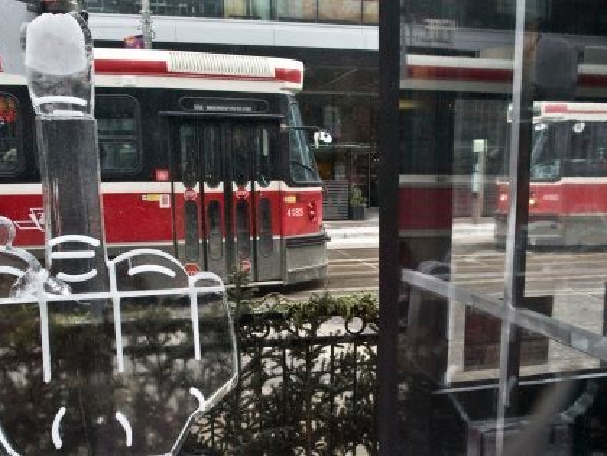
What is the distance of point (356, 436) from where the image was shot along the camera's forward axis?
2734 mm

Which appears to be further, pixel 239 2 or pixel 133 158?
pixel 239 2

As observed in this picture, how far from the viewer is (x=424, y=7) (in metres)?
1.88

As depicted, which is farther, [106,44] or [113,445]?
[106,44]

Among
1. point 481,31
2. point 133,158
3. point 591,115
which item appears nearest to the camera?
point 481,31

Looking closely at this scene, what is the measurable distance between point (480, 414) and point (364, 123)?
62.1 feet

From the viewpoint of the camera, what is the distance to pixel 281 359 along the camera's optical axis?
2684 mm

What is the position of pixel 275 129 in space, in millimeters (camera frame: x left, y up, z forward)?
(390, 1367, 7289)

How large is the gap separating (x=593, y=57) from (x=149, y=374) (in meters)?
2.15

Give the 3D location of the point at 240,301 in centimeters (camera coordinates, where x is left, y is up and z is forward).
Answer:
(32, -38, 269)

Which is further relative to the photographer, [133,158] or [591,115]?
[133,158]

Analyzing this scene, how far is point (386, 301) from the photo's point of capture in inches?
80.0

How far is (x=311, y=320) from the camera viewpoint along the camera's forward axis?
2.71 metres

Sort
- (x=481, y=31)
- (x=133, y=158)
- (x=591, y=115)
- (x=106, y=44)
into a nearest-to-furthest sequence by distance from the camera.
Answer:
1. (x=481, y=31)
2. (x=591, y=115)
3. (x=133, y=158)
4. (x=106, y=44)

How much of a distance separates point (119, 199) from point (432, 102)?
5.57 meters

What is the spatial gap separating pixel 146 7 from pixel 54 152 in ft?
34.7

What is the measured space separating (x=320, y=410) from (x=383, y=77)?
1.70 m

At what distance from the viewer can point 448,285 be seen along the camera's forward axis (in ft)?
6.57

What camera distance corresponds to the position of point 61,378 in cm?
214

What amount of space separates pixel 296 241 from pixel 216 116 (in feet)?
6.95

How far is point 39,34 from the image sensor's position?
202 cm

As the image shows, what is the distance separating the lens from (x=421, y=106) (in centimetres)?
193

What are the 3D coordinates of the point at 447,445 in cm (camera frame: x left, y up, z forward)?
(-58, -87, 210)
